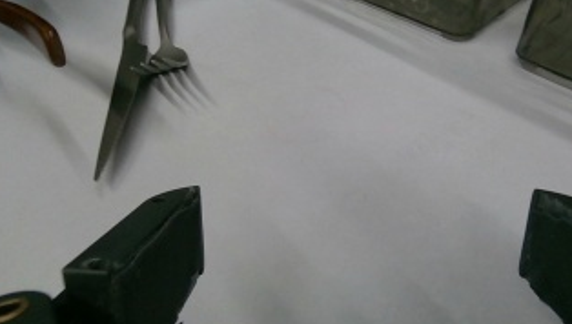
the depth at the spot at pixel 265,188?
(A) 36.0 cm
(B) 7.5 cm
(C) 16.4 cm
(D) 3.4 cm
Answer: (C)
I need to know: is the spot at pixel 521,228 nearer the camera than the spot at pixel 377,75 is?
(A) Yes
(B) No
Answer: (A)
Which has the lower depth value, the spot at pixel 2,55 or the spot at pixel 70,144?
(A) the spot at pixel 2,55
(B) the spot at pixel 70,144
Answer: (B)
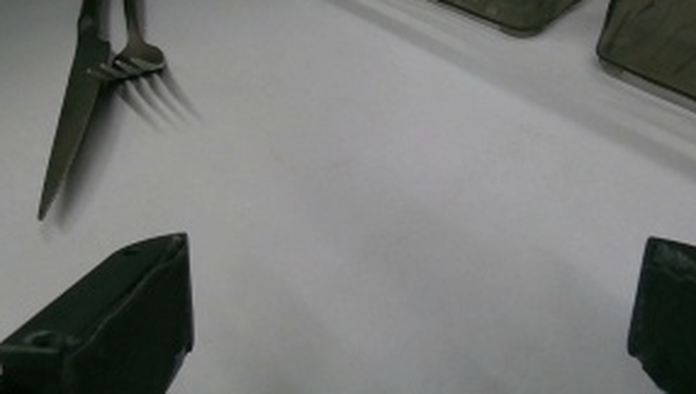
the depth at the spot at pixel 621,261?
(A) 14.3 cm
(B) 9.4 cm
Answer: (A)
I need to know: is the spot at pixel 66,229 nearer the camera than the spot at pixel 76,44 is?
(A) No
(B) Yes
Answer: (B)
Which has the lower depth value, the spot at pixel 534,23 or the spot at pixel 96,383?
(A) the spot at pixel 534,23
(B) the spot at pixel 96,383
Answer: (B)
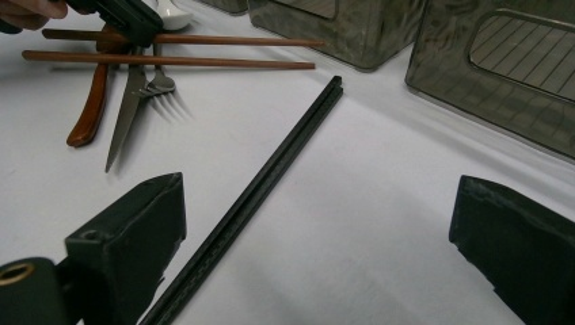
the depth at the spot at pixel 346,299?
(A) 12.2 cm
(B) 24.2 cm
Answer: (A)
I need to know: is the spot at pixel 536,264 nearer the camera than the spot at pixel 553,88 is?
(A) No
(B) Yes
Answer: (B)
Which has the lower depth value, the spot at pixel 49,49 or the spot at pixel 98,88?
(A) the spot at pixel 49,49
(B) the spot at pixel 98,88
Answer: (B)
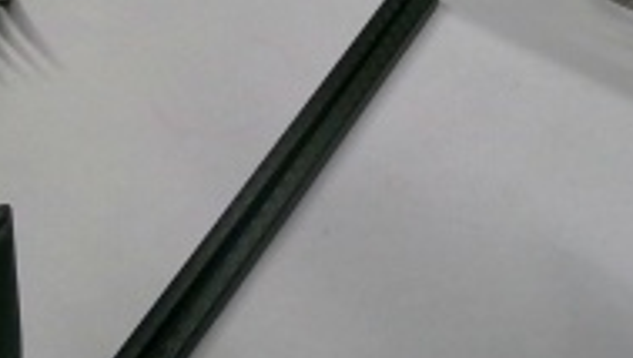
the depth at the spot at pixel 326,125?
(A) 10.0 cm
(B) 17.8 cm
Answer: (B)
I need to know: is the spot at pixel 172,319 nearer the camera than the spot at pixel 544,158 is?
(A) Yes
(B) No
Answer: (A)
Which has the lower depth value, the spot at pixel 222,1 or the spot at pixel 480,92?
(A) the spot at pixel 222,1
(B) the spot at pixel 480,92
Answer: (B)
